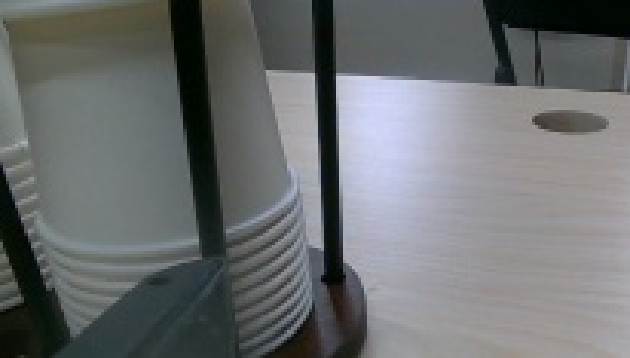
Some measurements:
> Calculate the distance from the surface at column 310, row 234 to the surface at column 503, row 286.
~9.4 cm.
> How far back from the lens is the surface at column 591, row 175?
~33.8 cm.
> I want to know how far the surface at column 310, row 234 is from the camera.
~30.3 cm.
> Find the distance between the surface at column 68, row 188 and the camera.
~18.3 cm.
